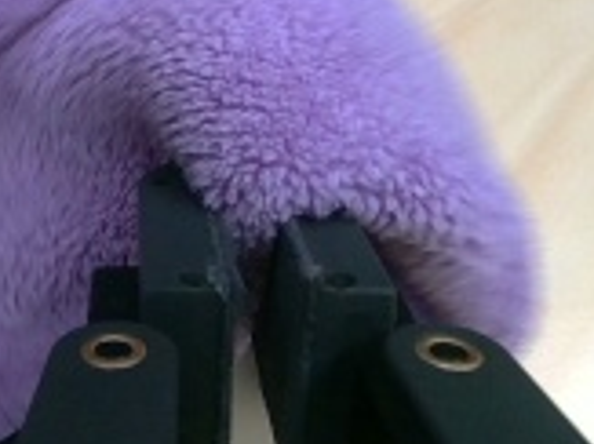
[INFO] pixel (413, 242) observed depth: 9.8 centimeters
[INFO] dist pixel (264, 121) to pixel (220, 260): 2.1 centimeters
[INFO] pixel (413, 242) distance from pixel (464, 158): 1.3 centimeters
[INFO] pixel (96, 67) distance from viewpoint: 10.3 centimeters
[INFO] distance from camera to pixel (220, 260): 8.3 centimeters
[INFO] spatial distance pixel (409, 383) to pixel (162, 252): 2.8 centimeters
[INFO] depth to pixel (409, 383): 7.2 centimeters
